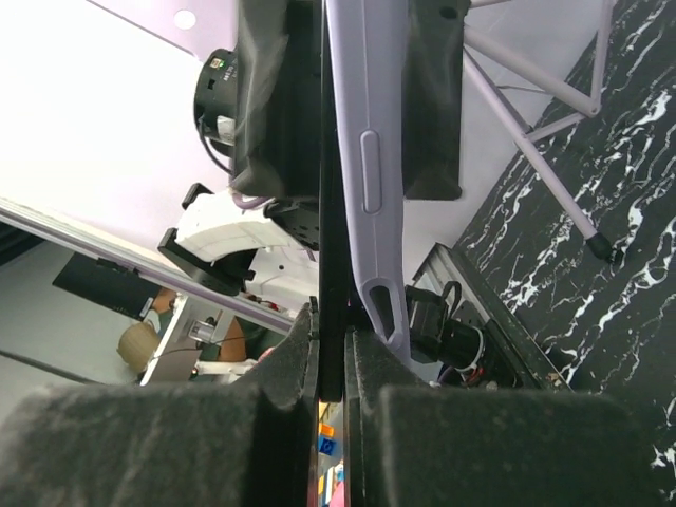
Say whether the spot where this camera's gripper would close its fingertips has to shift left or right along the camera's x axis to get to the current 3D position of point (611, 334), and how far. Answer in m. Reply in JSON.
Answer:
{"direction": "right", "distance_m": 0.268}

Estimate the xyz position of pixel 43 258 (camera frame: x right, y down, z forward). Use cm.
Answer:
(-239.3, 0.4, 332.4)

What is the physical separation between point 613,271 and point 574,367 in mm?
108

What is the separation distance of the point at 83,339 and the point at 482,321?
124.35 inches

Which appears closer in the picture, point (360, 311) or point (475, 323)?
point (360, 311)

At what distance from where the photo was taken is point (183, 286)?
2.730 feet

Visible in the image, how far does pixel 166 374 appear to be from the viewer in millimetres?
981

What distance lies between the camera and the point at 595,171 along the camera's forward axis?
1.697 feet

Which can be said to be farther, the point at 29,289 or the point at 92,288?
the point at 29,289

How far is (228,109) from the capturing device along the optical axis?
24.6cm

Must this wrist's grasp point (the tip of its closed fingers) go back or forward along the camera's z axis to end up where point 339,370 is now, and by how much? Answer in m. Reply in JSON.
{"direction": "back", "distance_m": 0.046}

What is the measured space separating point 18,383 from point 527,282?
3.142m

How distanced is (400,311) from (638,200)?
0.446 m

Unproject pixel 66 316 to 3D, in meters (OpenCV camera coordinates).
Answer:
(-2.009, 0.432, 3.021)

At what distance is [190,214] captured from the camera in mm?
457

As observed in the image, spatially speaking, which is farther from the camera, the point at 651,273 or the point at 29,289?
the point at 29,289

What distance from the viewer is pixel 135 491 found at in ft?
0.096

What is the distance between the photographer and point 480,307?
628 millimetres

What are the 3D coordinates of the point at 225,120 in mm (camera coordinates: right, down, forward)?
(-68, -82, 248)

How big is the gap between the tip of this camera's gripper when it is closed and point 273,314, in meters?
0.751

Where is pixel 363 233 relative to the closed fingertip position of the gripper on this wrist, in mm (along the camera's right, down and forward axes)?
(8, -26, -40)

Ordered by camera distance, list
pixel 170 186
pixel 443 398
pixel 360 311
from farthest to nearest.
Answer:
pixel 170 186 → pixel 360 311 → pixel 443 398

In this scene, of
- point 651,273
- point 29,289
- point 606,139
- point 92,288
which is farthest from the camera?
point 29,289

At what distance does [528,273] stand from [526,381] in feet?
0.488

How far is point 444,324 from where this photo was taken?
55.5cm

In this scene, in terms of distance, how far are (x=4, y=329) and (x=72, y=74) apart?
2.844 m

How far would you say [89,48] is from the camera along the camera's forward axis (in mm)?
679
